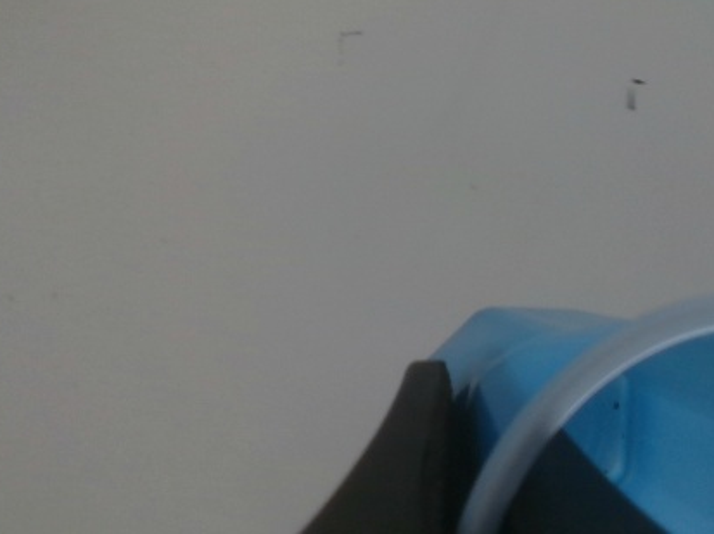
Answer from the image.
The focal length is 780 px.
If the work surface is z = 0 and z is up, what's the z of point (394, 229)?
0.0cm.
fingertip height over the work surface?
16.8cm.
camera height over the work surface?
28.6cm.
